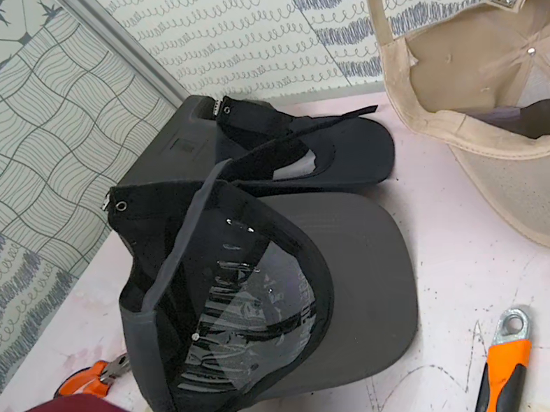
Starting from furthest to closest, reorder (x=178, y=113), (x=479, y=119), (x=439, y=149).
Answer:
(x=178, y=113), (x=439, y=149), (x=479, y=119)

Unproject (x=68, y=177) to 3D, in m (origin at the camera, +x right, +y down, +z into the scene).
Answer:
(-0.320, -0.048, 0.855)

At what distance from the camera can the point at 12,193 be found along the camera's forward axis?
806 mm

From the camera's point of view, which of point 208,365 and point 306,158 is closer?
point 208,365

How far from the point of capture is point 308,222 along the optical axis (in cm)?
44.4

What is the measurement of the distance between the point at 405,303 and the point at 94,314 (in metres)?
0.493

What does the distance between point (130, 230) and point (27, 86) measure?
0.479 m

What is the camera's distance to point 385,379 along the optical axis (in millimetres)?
376

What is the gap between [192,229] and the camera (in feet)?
1.276

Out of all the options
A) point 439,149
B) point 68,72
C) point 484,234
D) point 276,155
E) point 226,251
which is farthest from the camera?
point 68,72

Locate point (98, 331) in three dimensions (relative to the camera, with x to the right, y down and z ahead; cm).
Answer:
(-22.0, 15.1, 70.2)

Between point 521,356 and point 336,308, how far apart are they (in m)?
0.158

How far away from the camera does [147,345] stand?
1.207 feet

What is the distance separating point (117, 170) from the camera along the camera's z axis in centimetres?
90.5

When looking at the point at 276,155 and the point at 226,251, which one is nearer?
the point at 226,251

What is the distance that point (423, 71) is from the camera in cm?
43.9

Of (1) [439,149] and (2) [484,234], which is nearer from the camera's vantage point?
(2) [484,234]

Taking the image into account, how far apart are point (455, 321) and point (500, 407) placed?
78 mm

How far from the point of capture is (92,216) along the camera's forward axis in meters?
0.881

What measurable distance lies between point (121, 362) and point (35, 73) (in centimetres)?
45.9

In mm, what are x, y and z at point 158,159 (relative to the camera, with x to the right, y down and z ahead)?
(-159, -66, 737)

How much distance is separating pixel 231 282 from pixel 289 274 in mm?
70

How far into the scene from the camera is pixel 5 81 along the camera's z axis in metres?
0.796
